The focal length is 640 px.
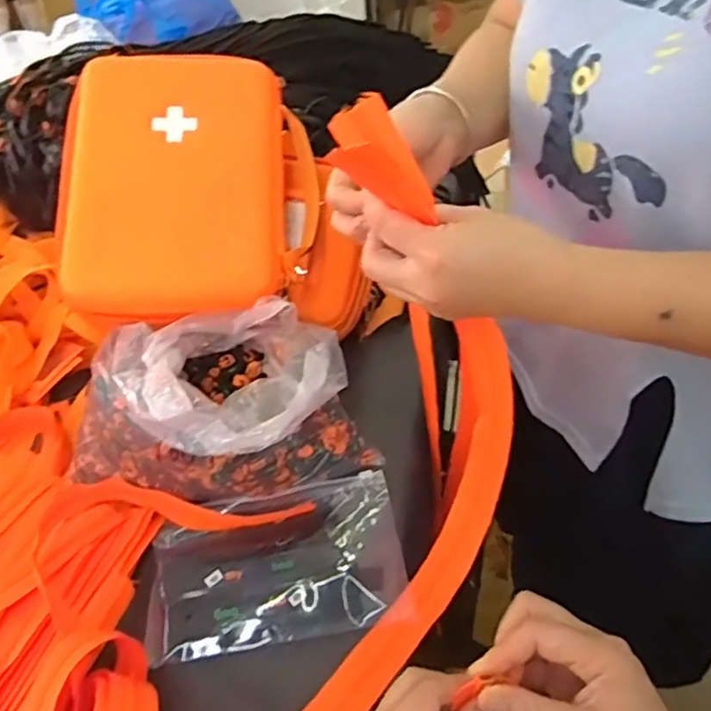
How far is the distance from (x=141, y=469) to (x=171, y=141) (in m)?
0.295

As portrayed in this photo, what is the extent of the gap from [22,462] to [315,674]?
33.7cm

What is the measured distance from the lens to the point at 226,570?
1.629 ft

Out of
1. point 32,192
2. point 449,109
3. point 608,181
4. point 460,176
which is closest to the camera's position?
point 608,181

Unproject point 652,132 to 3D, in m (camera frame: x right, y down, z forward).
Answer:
(0.176, -0.132, 0.381)

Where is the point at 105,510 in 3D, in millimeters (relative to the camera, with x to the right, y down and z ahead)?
(-210, 131, 531)

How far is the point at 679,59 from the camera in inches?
14.36

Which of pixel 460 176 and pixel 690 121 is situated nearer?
pixel 690 121

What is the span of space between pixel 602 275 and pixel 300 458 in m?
0.283

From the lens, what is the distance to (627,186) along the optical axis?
1.343 feet

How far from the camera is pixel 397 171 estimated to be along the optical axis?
35.7cm

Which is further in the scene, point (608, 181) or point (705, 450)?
point (705, 450)

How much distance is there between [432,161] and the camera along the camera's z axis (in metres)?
0.468

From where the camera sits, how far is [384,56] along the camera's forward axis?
1.134 meters

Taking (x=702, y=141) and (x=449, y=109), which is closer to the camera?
(x=702, y=141)

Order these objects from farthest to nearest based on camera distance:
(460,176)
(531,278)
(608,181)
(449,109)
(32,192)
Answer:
(460,176) → (32,192) → (449,109) → (608,181) → (531,278)

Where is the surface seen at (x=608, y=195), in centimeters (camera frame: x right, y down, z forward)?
(16.9, -10.7, 42.9)

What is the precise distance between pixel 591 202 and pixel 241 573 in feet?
1.241

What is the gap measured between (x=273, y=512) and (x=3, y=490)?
25.1cm

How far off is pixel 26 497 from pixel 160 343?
0.217 meters

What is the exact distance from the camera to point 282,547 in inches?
20.07

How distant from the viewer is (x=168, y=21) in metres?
1.076

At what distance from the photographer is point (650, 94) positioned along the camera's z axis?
380mm
